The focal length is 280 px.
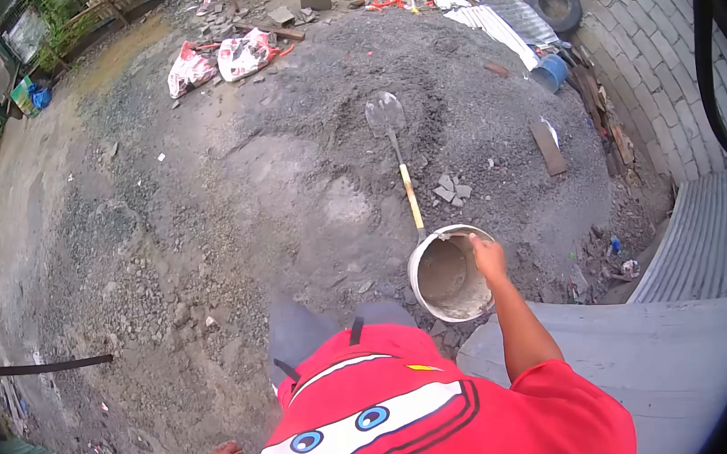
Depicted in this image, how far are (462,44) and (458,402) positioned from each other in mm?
2176

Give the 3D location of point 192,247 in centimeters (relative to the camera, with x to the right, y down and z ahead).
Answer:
(-98.2, 12.8, 137.3)

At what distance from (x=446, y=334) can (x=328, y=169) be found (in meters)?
1.13

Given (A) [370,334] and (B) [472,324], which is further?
(B) [472,324]

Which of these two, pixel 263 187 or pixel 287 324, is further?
pixel 263 187

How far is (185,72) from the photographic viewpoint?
141.6 cm

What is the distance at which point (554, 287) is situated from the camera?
1.32 metres

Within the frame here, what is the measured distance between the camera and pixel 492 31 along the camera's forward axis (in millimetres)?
1826

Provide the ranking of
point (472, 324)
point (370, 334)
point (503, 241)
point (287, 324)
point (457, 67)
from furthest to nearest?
1. point (457, 67)
2. point (503, 241)
3. point (472, 324)
4. point (287, 324)
5. point (370, 334)

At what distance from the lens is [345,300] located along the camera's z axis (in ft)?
4.57

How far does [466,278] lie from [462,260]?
7.8cm

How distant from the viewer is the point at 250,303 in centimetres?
135.0

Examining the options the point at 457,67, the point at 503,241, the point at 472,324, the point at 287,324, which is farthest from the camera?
the point at 457,67

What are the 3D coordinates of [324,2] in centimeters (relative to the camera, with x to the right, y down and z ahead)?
(-28.8, -184.9, 170.9)

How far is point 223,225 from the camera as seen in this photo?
144.0 cm

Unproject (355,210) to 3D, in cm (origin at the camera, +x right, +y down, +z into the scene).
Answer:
(-4.3, -9.4, 157.8)

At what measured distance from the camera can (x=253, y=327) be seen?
1.33 m

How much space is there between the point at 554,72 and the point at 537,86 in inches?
9.11

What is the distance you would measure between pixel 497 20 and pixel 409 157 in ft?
5.78

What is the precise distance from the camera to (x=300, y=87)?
165.3 centimetres

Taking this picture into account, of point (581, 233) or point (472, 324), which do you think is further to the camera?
point (581, 233)

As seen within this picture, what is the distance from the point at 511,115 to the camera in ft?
5.28

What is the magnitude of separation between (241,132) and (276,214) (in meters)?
0.60
